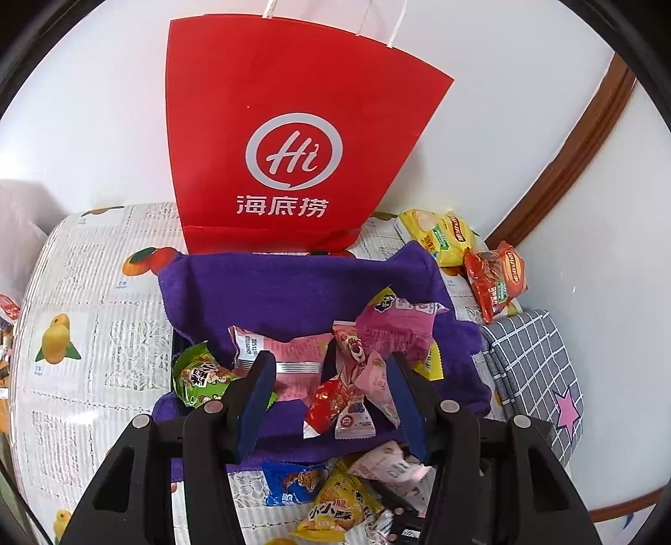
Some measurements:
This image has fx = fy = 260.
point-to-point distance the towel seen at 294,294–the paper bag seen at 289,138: 0.169 m.
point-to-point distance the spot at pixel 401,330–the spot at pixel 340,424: 0.116 m.
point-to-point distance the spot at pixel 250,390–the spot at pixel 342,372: 0.174 m.
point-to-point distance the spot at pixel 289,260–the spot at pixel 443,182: 0.335 m.
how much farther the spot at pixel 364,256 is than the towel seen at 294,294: 0.081 m.
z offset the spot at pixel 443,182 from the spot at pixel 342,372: 0.170 m.
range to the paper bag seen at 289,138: 0.182 m.
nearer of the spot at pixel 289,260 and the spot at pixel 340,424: The spot at pixel 340,424.
